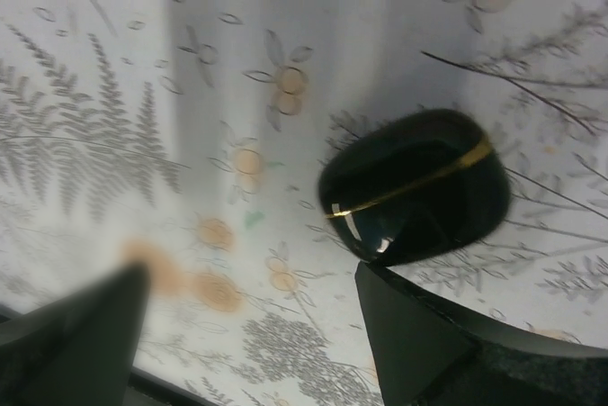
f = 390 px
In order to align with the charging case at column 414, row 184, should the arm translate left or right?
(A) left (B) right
B
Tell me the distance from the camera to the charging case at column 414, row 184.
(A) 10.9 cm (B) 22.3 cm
A
